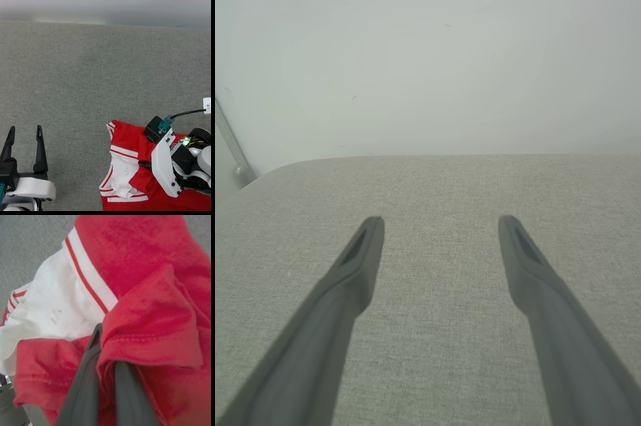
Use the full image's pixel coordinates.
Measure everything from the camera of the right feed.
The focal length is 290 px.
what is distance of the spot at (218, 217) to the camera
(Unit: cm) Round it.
38 centimeters.
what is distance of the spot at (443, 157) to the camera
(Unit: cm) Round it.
45 centimeters.
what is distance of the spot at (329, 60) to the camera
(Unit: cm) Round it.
60 centimeters.
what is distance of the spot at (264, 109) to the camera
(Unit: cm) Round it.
72 centimeters.
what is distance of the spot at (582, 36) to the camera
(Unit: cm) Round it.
46 centimeters.
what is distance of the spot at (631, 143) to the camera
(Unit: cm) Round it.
54 centimeters.
